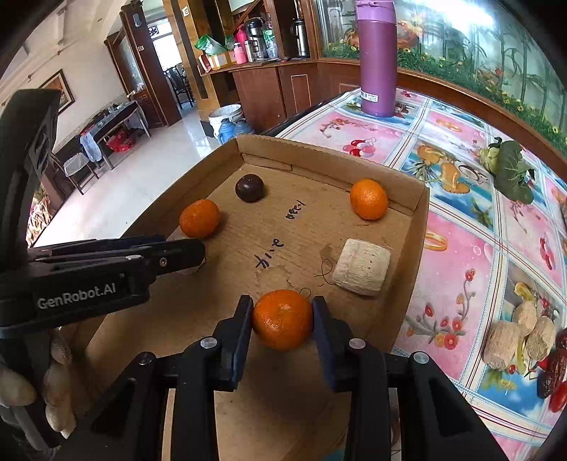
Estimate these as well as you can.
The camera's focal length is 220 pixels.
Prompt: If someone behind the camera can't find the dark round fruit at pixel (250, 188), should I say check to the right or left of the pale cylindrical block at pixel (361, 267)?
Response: left

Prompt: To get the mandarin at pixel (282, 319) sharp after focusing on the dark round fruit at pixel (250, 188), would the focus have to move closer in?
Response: yes

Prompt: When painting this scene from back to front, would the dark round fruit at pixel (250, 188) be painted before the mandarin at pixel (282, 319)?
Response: yes

